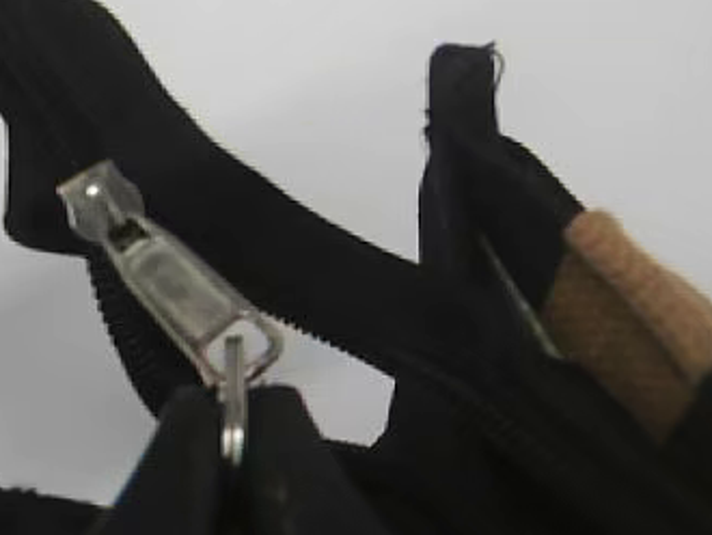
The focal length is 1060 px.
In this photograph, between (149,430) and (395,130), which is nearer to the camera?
(149,430)

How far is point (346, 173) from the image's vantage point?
38.9 centimetres

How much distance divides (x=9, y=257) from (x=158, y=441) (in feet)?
0.967

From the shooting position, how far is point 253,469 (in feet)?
0.328

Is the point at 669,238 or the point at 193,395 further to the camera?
the point at 669,238

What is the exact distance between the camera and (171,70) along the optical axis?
1.394ft

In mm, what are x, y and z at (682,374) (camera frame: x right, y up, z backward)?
(40, -13, -135)

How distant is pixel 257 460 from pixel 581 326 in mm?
64

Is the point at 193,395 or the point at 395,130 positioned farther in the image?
the point at 395,130

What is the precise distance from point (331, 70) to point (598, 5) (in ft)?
0.346

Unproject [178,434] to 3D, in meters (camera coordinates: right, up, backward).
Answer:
(-0.018, -0.017, -0.104)

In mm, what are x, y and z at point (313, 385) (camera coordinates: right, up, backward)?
(-13, -38, -338)

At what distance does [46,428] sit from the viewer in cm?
33.9

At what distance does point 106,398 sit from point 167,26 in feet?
0.577

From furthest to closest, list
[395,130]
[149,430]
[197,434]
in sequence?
[395,130] > [149,430] > [197,434]

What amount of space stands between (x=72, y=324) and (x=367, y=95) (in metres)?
0.143

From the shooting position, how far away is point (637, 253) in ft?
0.460

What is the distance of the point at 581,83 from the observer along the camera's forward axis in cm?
40.0

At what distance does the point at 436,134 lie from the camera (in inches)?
6.23

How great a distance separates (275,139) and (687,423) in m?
0.282

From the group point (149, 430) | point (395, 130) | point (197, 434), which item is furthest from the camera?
point (395, 130)

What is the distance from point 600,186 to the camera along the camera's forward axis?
1.222 ft

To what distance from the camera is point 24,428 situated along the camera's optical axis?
13.35 inches
